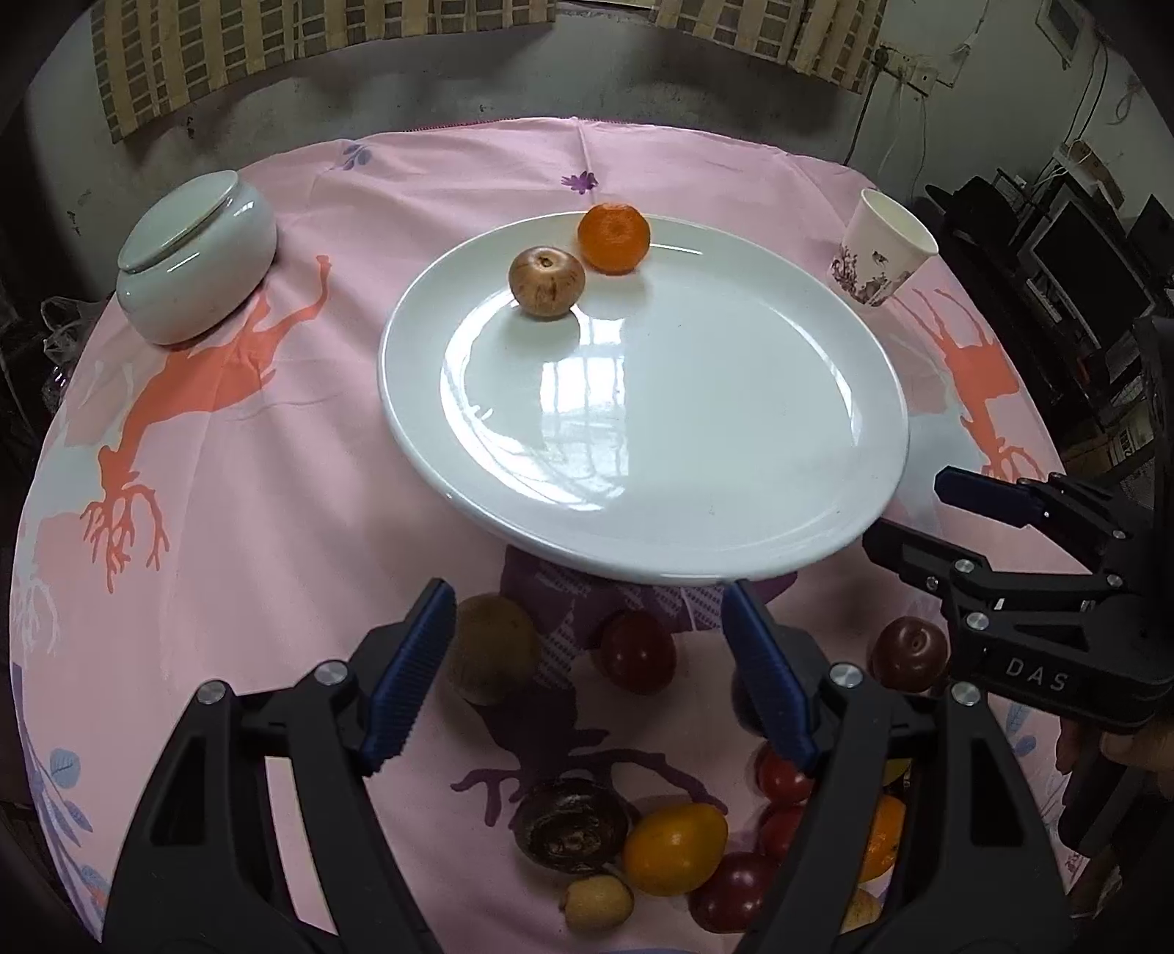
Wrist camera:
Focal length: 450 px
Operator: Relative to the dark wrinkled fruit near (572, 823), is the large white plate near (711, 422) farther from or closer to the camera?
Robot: farther
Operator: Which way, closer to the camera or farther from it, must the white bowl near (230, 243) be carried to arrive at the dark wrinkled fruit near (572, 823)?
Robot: closer
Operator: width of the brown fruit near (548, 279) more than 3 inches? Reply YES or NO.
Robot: NO.
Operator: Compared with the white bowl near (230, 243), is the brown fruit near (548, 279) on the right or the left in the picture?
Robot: right
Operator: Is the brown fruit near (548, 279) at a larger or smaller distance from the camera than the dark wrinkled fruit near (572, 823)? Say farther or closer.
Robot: farther
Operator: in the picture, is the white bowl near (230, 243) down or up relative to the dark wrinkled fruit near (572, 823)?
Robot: up
